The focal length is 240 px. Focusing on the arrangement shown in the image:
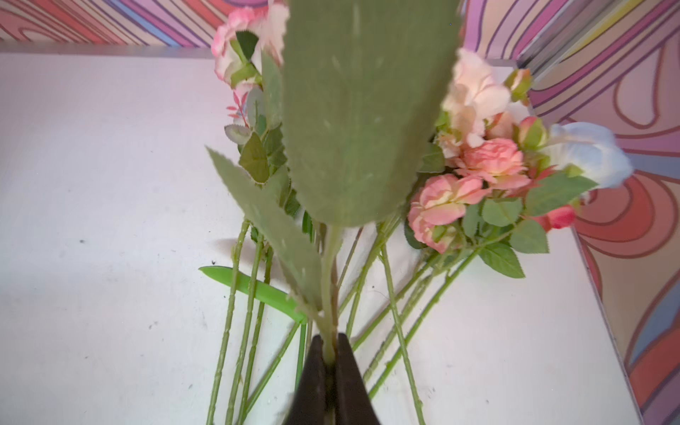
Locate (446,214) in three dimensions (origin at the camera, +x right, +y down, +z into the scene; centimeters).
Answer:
(11.3, 0.2, 22.3)

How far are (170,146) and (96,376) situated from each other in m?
0.216

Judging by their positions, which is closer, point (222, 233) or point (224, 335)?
point (224, 335)

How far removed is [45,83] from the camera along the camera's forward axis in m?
0.279

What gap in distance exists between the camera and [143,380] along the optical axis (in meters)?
0.210

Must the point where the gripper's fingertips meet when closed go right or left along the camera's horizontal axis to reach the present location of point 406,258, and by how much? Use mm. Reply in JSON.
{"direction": "right", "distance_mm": 90}

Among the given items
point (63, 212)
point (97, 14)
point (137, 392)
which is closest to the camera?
point (137, 392)

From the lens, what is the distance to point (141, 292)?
229 mm

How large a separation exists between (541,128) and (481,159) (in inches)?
2.61

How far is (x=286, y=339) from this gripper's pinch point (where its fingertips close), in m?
0.152

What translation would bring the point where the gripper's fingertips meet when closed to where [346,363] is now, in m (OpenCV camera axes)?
(0.008, -0.006, -0.019)

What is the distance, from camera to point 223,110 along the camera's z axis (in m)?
0.292

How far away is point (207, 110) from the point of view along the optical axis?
29.0 cm

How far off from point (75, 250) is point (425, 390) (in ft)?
1.197

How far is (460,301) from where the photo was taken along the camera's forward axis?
0.839 feet

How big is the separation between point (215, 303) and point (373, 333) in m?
0.159

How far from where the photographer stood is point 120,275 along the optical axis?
0.231 metres

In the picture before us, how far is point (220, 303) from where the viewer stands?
233 millimetres

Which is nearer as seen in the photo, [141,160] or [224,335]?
[224,335]

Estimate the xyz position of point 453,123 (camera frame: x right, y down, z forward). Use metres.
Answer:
(0.120, -0.078, 0.223)

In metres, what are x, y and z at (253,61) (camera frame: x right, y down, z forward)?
(-0.064, -0.126, 0.211)

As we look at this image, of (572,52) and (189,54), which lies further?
(572,52)

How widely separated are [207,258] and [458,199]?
25.1cm

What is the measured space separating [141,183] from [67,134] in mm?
103

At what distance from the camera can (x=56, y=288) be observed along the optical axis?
0.730 ft

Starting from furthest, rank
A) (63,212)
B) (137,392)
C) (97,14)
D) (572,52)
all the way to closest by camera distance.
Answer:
(572,52) > (97,14) > (63,212) > (137,392)

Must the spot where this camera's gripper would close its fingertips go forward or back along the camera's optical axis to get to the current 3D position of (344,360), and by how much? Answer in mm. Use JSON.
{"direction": "back", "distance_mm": 18}
